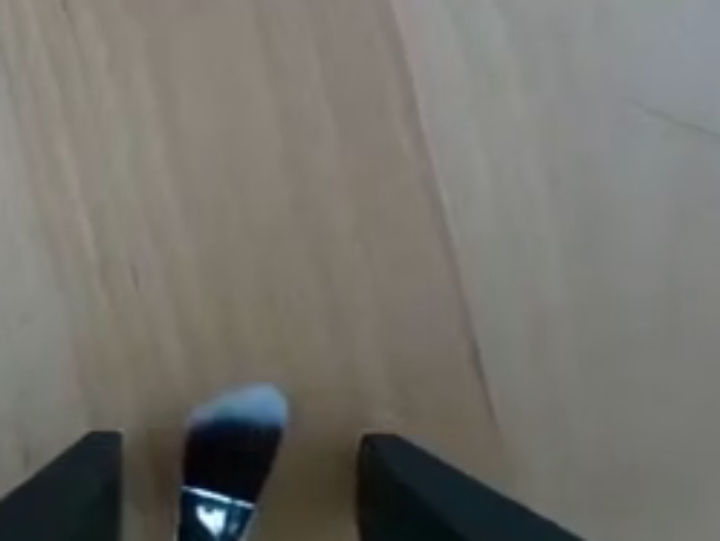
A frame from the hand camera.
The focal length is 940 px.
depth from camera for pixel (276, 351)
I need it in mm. 111mm
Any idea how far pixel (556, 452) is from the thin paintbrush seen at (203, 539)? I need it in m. 0.043m
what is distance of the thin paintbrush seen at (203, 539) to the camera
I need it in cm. 10.7cm
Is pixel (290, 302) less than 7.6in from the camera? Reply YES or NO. YES
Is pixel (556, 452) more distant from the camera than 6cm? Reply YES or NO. YES
